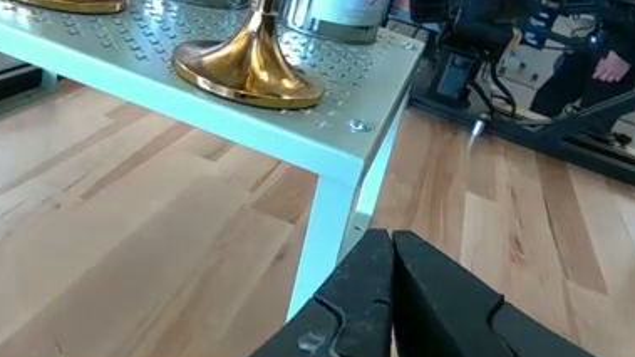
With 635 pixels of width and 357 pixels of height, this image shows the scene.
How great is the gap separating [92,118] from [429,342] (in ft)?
1.547

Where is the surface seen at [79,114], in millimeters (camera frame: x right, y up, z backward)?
(-210, 57, -487)

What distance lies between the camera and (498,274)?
1.447 feet

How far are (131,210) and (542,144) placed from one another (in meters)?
0.557

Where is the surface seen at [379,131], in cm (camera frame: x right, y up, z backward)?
(2.7, 2.0, -23.2)

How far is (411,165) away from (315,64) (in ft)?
1.028

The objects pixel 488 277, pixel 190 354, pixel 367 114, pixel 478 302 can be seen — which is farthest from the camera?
pixel 488 277

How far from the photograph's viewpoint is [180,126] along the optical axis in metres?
0.519

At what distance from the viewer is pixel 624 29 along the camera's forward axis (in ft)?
5.127

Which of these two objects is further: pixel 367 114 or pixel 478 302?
pixel 367 114

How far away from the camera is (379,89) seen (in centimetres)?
28.0

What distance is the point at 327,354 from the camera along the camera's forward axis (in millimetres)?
61

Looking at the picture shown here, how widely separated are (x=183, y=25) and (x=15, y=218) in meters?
0.175

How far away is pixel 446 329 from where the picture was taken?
6.8 cm

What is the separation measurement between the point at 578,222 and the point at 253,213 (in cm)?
35.8

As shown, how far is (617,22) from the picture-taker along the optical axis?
1.565m

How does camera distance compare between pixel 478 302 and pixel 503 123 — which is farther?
pixel 503 123

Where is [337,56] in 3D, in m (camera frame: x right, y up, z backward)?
(0.012, 0.071, -0.312)

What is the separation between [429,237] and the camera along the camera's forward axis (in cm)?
46.3

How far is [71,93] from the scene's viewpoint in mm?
518

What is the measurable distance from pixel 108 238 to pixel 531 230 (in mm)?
385

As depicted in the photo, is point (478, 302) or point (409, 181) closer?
point (478, 302)

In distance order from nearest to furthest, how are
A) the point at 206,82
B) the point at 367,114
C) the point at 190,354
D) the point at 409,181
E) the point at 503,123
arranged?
the point at 206,82 → the point at 367,114 → the point at 190,354 → the point at 409,181 → the point at 503,123
